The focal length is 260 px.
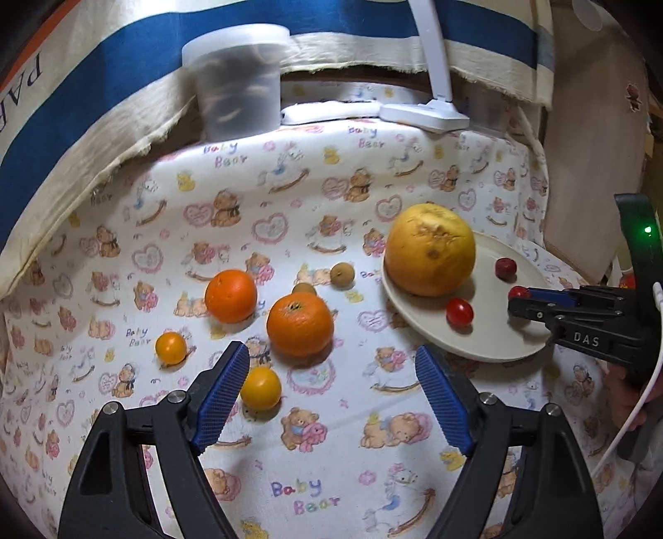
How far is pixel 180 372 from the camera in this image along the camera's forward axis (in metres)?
0.175

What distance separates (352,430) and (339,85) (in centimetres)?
38.0

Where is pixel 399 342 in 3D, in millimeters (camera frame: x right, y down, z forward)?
(57, 54, 199)

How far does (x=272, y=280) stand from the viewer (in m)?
0.258

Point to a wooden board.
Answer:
(592,145)

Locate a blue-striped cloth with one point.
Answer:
(83, 103)

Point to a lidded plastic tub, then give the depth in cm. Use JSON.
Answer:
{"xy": [235, 83], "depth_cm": 15.9}

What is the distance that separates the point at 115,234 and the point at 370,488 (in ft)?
0.954

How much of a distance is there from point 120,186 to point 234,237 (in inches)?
4.98

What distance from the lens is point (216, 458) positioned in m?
0.124

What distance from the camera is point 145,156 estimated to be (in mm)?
165

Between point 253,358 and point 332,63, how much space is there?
1.006 ft

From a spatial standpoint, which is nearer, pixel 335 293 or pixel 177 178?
pixel 177 178

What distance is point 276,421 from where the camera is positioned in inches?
5.88

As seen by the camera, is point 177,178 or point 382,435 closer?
point 382,435

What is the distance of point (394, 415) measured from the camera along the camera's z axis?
15.1cm

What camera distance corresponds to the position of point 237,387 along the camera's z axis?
96 mm

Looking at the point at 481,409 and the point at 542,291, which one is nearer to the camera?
the point at 481,409

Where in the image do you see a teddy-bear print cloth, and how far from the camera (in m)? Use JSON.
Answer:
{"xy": [331, 456], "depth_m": 0.130}

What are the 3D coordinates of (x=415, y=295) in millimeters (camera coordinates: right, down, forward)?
(81, 18, 230)

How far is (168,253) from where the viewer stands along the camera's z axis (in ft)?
0.701
